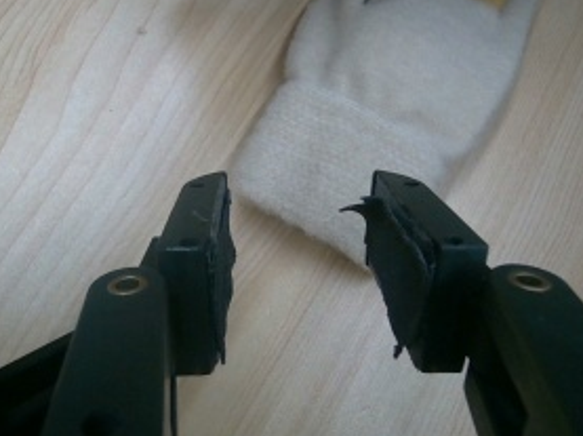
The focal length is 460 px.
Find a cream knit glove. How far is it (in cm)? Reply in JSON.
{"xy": [392, 83], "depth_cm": 17.6}
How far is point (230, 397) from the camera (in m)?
0.162
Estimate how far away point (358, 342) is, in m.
0.173
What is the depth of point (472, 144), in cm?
18.3
